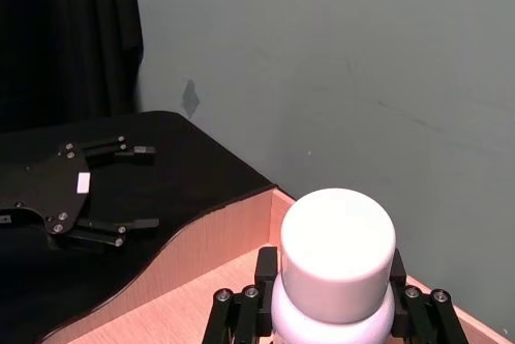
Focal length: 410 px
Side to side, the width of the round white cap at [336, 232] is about 0.03 m.
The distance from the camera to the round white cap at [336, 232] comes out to 0.12 m.
